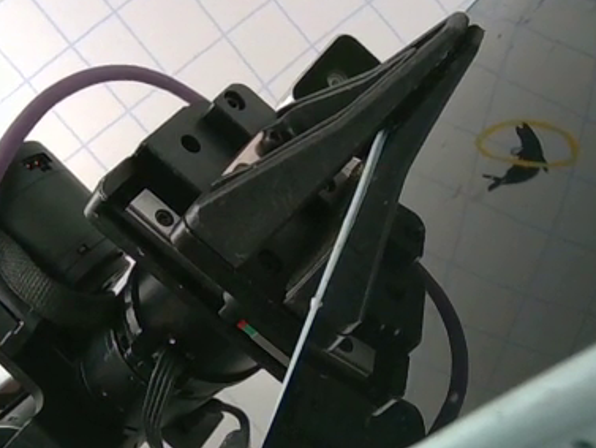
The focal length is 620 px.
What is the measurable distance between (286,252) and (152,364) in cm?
7.2

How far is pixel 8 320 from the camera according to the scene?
23.9 cm

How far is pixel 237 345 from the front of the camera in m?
0.18

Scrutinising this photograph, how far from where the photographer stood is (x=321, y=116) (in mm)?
185

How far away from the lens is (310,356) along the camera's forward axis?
158 mm

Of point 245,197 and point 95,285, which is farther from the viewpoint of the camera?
point 95,285

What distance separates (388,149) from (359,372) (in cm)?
5.9

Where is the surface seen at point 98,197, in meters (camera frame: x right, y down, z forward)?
(-0.056, -0.008, 0.172)

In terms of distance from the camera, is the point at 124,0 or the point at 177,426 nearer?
the point at 177,426

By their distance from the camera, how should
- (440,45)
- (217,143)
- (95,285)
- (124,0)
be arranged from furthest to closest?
1. (124,0)
2. (95,285)
3. (217,143)
4. (440,45)

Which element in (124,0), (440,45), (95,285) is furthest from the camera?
(124,0)

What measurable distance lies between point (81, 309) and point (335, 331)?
0.11 meters

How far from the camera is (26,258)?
8.73 inches

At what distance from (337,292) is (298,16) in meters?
0.66

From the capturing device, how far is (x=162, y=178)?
0.604 feet

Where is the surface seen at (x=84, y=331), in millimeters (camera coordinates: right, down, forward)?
(-83, 42, 237)

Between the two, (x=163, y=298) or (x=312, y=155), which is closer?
(x=312, y=155)

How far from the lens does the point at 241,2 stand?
743 mm

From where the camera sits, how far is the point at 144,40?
725 mm

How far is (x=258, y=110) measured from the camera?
0.673 ft

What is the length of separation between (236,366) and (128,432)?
0.08 meters

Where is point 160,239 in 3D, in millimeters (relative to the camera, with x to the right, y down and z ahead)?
(-39, 5, 175)

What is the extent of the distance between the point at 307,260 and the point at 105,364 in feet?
0.34
